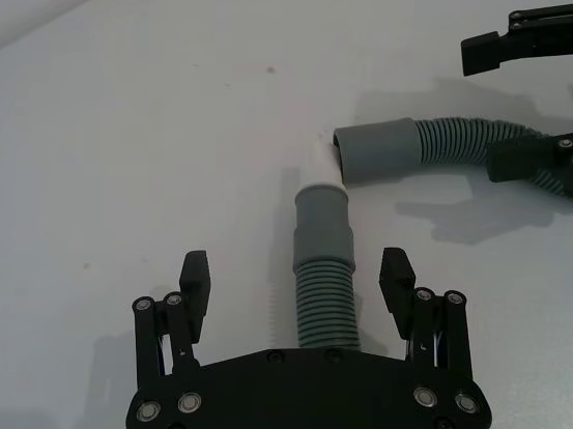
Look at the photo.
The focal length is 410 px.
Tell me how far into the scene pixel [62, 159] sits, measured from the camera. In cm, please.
About 20cm from the camera.
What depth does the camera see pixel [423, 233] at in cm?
Pixel [423, 233] sits about 19cm away.
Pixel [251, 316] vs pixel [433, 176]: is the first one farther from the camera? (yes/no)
no
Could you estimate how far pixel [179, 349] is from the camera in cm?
Estimated at 11cm.
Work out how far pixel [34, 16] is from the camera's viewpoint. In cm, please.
I'd say 27cm.
